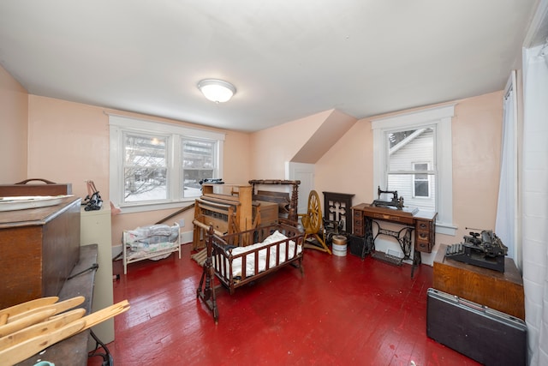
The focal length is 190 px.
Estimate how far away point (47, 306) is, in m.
0.701
